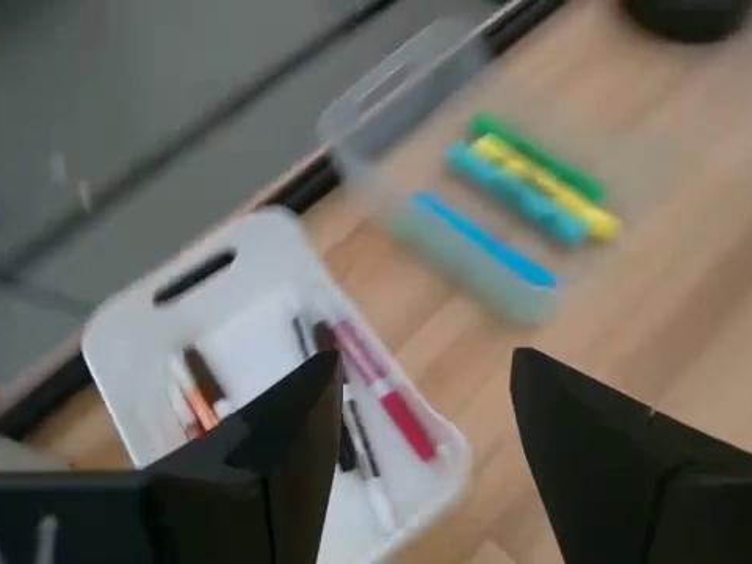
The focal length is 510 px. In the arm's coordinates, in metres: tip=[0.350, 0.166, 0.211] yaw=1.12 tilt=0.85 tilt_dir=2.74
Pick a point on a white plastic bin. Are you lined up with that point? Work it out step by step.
White plastic bin: pixel (130, 339)
Where the gripper would land if lowered straight down: (425, 496)
Gap right in the image: about -0.174 m
Gap up in the image: about 0.085 m
Image right, in the arm's axes = (cos(yaw), sin(yaw)) = (cos(1.12), sin(1.12)) = (0.436, 0.900)
Image up, in the arm's axes = (-sin(yaw), cos(yaw)) = (-0.900, 0.436)
Move = gap right * image right + gap up * image up = -0.174 * (0.436, 0.900) + 0.085 * (-0.900, 0.436) = (-0.152, -0.120) m
New position = tip + move = (0.350, 0.166) + (-0.152, -0.120) = (0.198, 0.046) m
Length of the move = sqrt((-0.152)^2 + (-0.120)^2) = 0.194 m
Lined up (within 0.02 m)? 0.194 >= 0.02, so no
